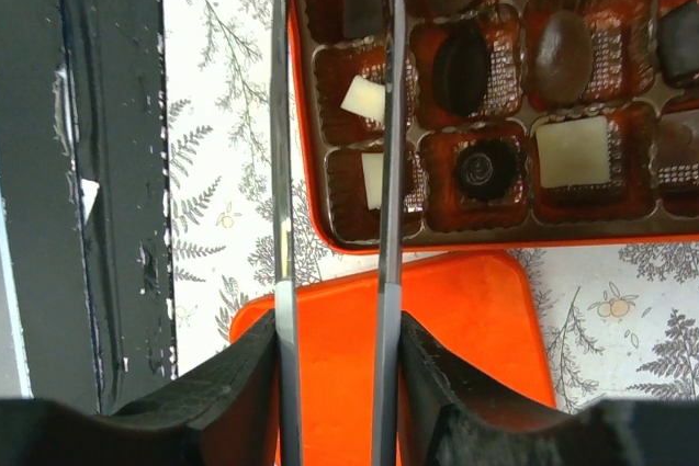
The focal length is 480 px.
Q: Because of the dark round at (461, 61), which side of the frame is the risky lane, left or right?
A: Right.
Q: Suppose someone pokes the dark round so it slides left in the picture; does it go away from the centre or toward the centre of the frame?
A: Toward the centre.
